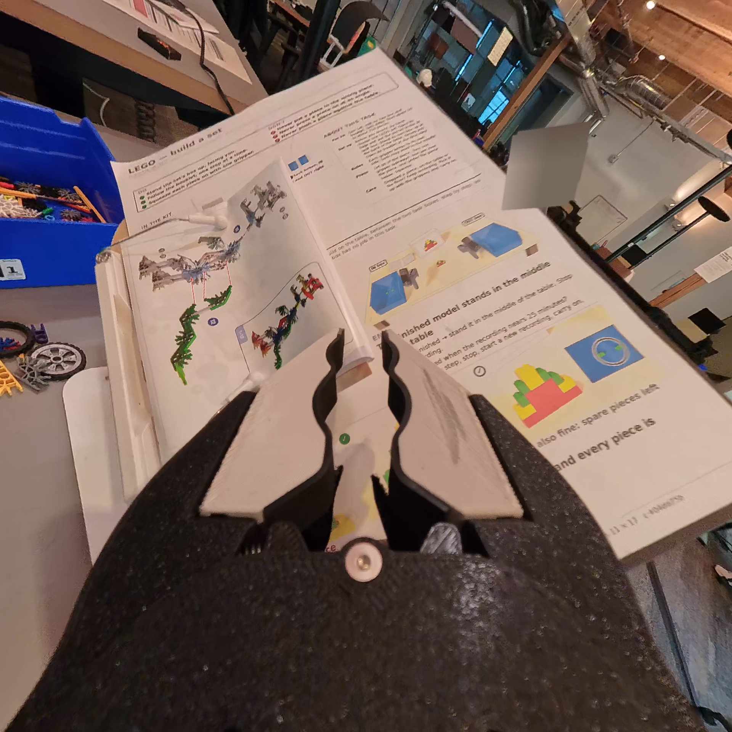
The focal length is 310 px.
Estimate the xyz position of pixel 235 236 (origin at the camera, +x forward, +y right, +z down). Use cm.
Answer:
(23.9, -10.1, -10.1)

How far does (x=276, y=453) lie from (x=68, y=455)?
0.349m

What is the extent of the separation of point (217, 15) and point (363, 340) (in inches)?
53.67

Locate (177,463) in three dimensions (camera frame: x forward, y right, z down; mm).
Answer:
(72, -45, 23)

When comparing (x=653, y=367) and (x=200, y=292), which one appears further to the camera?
(x=200, y=292)

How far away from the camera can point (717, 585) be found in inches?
96.61

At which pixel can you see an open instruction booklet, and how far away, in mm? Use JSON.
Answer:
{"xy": [222, 297], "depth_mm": 223}

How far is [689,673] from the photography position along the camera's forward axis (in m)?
1.683

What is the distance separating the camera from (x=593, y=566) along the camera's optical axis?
0.179 feet

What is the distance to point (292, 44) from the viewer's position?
303.3 centimetres

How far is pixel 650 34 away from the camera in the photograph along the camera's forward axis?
461.2 cm

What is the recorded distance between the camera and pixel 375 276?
0.687 ft

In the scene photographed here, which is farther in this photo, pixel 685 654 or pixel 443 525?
pixel 685 654

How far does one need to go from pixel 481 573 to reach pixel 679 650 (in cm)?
289.7

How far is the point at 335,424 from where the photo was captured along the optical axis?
0.592 feet

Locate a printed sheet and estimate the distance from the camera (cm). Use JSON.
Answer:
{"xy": [515, 336], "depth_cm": 18.0}

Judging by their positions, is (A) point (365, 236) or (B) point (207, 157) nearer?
(A) point (365, 236)

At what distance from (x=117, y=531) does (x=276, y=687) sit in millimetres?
43

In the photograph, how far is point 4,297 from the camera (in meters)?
0.339
